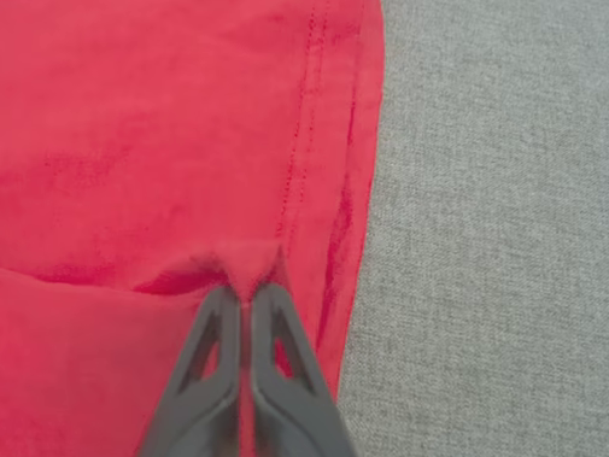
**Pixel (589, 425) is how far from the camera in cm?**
16.6

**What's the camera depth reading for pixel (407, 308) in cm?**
17.4

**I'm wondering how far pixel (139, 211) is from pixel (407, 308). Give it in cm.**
8.5

